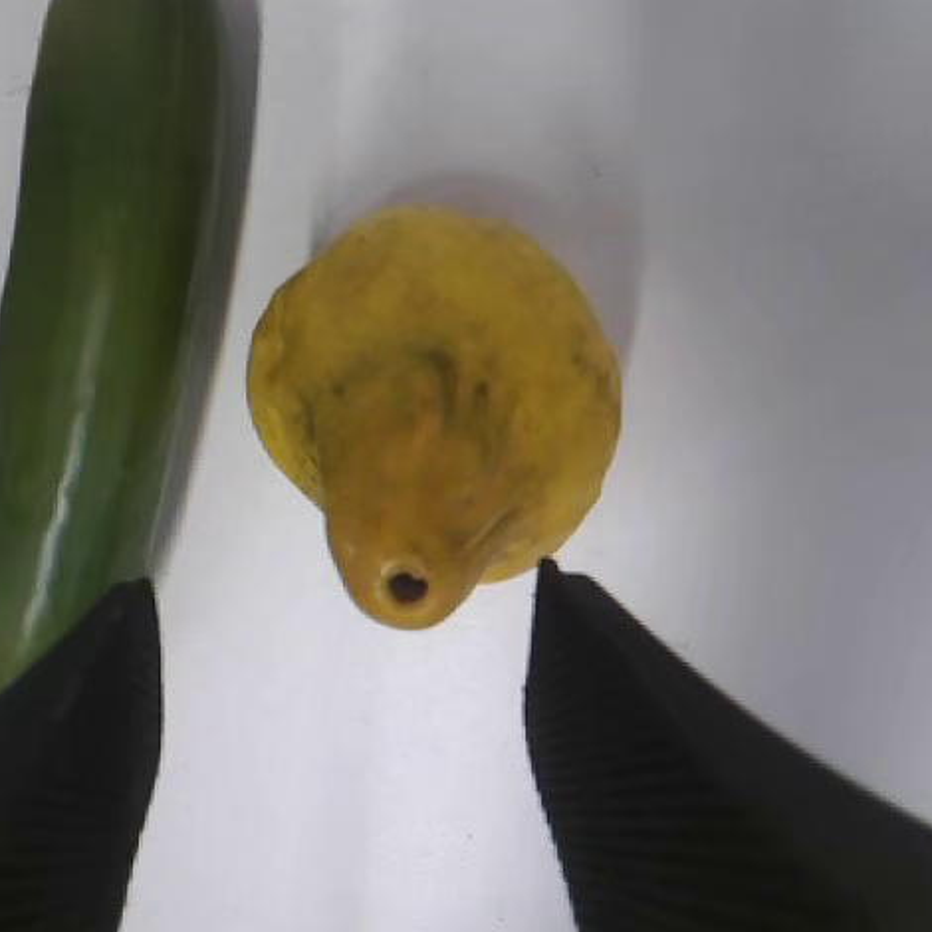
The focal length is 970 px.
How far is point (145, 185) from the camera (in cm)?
19.3
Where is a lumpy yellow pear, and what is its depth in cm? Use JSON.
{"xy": [435, 387], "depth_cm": 15.5}
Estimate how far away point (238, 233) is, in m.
0.226
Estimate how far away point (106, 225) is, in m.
0.193
